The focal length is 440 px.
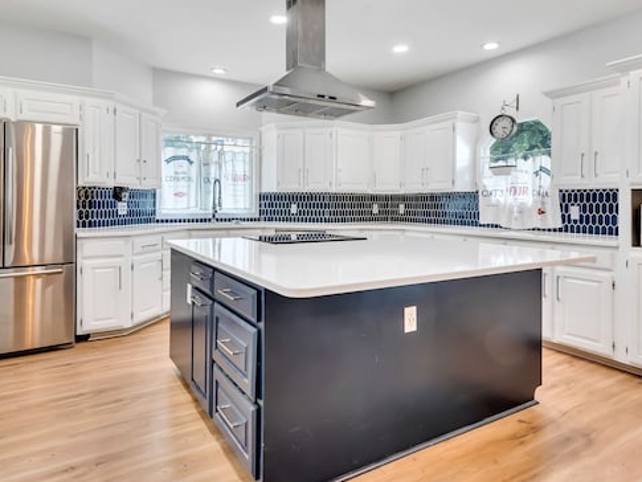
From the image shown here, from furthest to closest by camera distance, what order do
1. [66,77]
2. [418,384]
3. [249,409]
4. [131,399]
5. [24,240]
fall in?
[66,77] → [24,240] → [131,399] → [418,384] → [249,409]

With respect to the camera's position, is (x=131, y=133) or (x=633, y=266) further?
(x=131, y=133)

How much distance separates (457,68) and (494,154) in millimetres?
1112

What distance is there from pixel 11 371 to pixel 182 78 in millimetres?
3456

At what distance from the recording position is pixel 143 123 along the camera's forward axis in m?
4.36

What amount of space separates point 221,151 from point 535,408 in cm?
428

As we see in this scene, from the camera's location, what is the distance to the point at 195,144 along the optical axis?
5.26 m

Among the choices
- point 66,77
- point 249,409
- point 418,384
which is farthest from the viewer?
point 66,77

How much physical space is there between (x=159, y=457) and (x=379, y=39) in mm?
3795

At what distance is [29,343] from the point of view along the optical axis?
3.39 metres

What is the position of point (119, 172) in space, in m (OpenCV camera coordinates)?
(-1.89, -0.64, 4.10)

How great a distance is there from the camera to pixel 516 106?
4.56m

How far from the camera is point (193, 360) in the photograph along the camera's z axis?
8.45 feet

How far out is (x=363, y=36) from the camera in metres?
4.07

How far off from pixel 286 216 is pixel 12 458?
407cm

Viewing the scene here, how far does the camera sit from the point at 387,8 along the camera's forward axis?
348 cm

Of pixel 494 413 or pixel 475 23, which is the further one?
pixel 475 23

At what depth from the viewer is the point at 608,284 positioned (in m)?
3.24

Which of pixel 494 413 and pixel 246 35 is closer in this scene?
pixel 494 413

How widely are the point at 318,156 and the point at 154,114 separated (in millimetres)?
1935

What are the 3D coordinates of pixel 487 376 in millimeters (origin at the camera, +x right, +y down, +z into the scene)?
(877, 714, 2393)

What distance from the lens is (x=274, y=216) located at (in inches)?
226

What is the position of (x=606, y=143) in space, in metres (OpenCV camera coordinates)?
(2.21, -0.76, 3.48)
